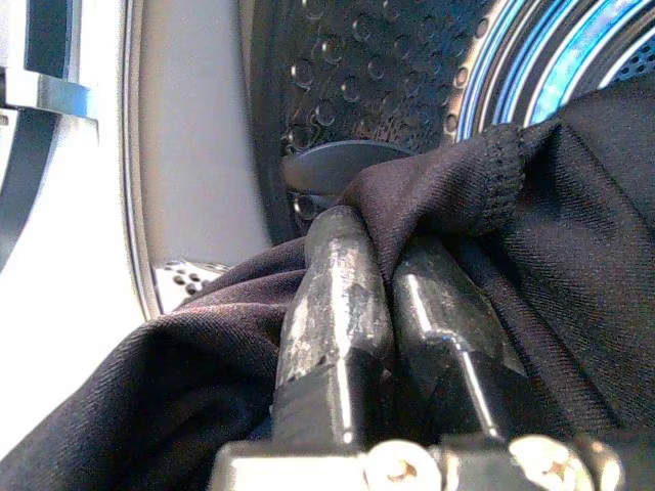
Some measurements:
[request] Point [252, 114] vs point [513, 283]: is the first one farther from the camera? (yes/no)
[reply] yes
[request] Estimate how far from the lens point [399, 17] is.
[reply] Depth: 40.2 cm.
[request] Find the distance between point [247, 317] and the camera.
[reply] Roughly 7.2 cm from the viewpoint.
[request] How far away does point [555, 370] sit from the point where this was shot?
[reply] Close to 7.0 cm.
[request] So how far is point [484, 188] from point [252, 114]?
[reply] About 20.9 cm apart.
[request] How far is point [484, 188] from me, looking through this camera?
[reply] I'd say 7.2 cm.
